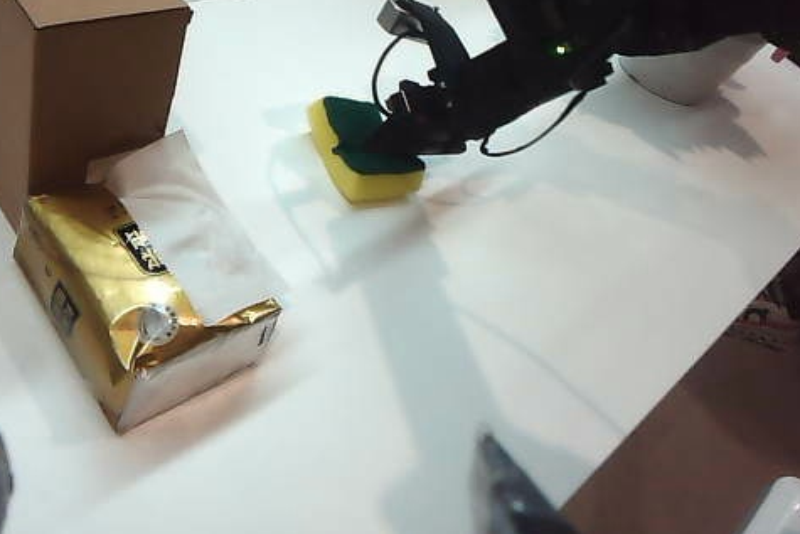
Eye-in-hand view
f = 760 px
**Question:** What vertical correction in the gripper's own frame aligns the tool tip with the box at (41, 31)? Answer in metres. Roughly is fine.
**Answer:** Down: 0.05 m

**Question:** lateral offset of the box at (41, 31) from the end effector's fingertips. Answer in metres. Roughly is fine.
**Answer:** Left: 0.13 m

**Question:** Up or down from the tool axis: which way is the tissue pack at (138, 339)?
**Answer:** Down

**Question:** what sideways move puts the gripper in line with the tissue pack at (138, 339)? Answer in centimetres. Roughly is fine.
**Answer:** Left: 8 cm

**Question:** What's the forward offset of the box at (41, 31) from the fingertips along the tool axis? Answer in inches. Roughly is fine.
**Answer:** About 12 in

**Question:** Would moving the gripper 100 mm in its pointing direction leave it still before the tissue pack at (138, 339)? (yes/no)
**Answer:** Yes

